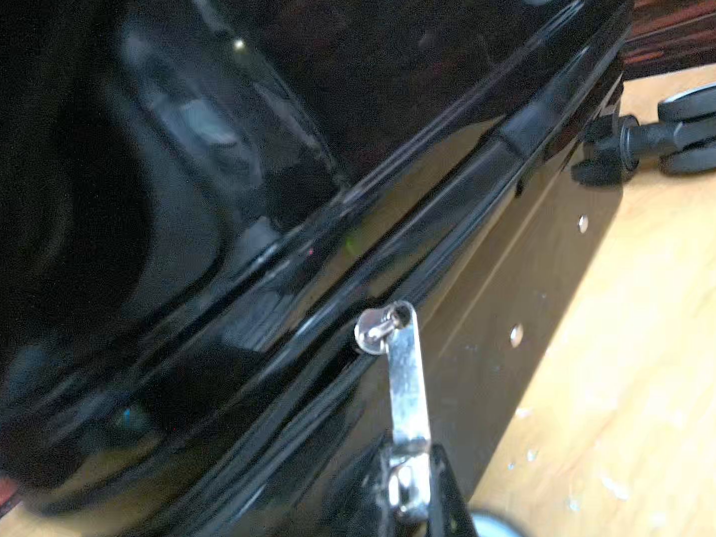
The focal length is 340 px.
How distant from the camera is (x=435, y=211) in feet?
0.329

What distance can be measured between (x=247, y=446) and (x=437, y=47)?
0.112 meters

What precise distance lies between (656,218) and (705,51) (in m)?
0.281

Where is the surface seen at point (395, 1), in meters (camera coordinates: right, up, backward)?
(0.011, 0.068, -0.090)

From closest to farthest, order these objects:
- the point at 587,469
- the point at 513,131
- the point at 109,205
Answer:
the point at 109,205
the point at 513,131
the point at 587,469

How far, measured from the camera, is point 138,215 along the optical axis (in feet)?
0.236

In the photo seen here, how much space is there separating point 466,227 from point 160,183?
8.3cm

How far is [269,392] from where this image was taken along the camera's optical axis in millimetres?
80

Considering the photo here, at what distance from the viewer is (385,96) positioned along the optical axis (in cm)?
9.0

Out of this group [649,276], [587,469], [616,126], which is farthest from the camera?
[616,126]

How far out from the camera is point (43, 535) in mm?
389

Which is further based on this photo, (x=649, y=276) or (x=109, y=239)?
(x=649, y=276)

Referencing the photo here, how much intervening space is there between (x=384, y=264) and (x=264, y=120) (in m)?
0.043

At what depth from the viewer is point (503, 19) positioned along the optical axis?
0.388 ft

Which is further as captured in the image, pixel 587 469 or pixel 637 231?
pixel 637 231

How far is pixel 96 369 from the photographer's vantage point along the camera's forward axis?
0.068 metres

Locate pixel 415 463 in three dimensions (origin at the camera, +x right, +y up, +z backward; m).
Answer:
(0.015, -0.044, -0.080)

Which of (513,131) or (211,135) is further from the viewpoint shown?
(513,131)

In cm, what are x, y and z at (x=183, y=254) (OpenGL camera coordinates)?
(-3.3, 0.2, -6.9)

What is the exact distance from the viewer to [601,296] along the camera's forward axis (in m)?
0.205

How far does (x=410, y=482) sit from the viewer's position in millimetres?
76

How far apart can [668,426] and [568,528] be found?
0.214ft

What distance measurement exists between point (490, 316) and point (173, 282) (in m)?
0.114
